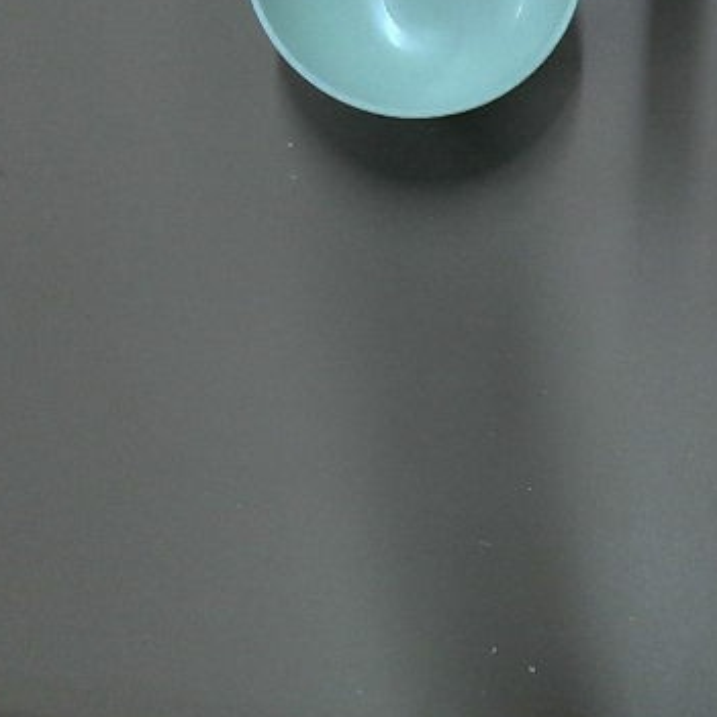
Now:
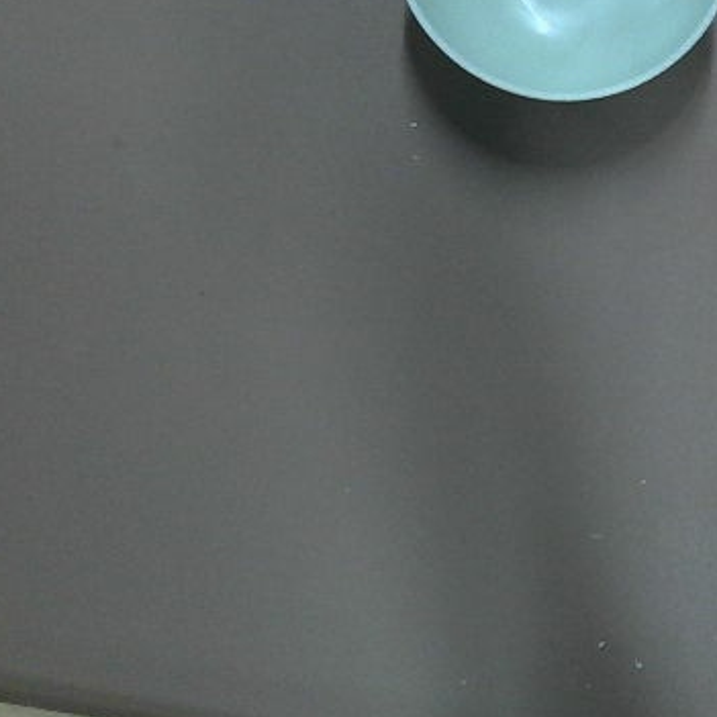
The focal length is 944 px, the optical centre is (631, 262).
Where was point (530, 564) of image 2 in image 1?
[421, 575]
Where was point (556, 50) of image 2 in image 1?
[422, 67]
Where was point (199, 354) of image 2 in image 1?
[85, 379]
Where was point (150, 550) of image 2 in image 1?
[44, 575]
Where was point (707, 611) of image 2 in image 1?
[598, 615]
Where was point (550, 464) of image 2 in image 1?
[437, 476]
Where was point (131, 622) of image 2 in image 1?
[29, 646]
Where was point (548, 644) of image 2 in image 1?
[442, 653]
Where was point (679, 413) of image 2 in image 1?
[562, 421]
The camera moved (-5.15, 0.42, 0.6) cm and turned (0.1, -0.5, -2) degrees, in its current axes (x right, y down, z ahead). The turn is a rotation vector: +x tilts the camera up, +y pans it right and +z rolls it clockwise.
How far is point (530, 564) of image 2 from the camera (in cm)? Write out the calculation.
Same point in image 1: (421, 575)
Lens distortion: small
Corrected for the turn = (421, 575) rotated by (-0.1, 0.5, 2) degrees = (419, 569)
Shift in x = 419 - 530 = -111 px
Pixels from centre = 419 - 631 = -212 px
Depth = (focal length * move right - pixels from centre * move ahead) / shift = (944 * (-5.15) - (-212) * 0.6) / (-111) = (-4861.6 - (-127.2)) / (-111) = -4734.4 / (-111) = 42.7 cm
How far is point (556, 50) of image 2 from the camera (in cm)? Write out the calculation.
Same point in image 1: (422, 67)
Lens distortion: small
Corrected for the turn = (422, 67) rotated by (-0.1, 0.5, 2) degrees = (438, 62)
Shift in x = 438 - 556 = -118 px
Pixels from centre = 438 - 631 = -193 px
Depth = (focal length * move right - pixels from centre * move ahead) / shift = (944 * (-5.15) - (-193) * 0.6) / (-118) = (-4861.6 - (-115.8)) / (-118) = -4745.8 / (-118) = 40.2 cm
